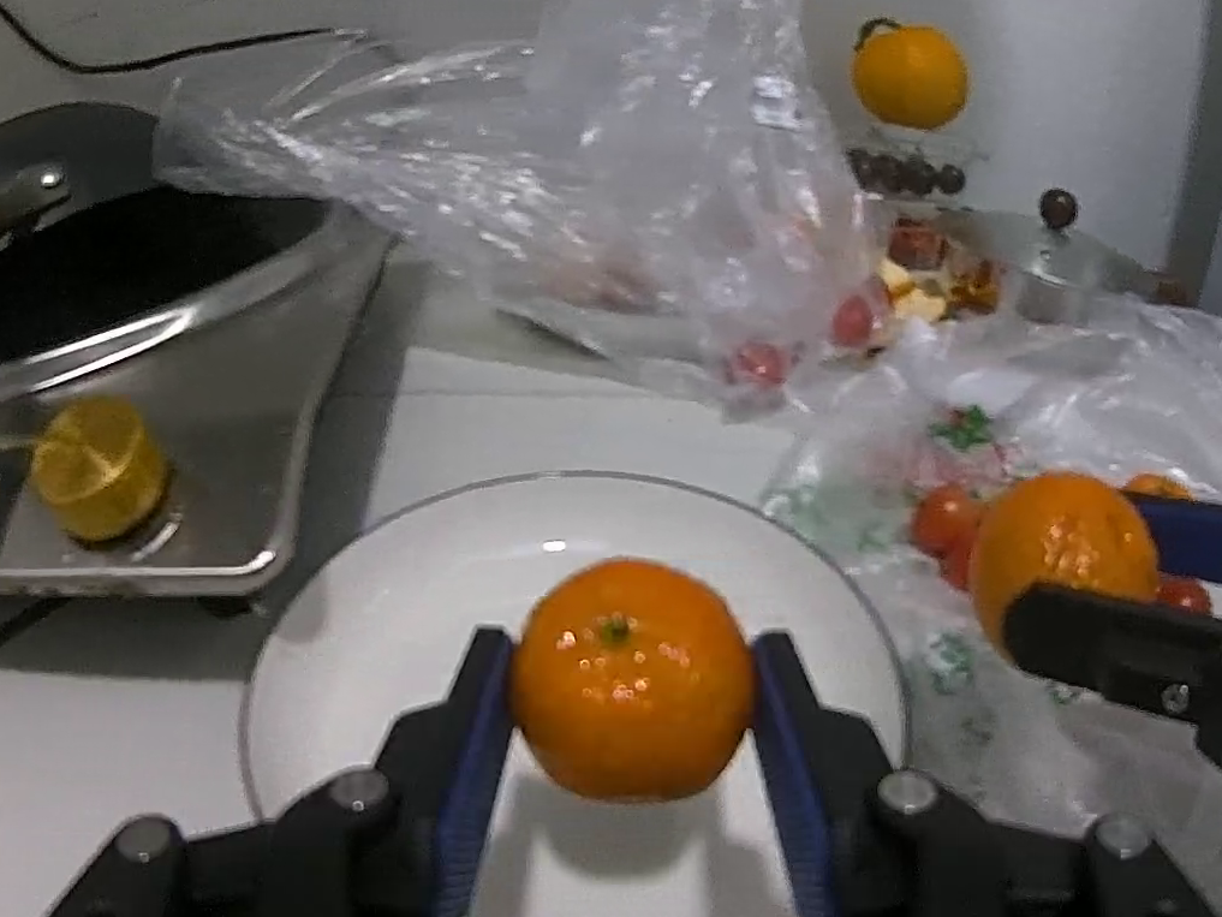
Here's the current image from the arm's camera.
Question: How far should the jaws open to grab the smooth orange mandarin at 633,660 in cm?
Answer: 3.7

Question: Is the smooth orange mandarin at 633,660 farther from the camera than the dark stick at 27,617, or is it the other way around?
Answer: dark stick

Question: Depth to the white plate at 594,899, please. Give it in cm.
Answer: 15.7

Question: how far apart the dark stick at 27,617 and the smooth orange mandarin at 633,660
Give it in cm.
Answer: 27.0

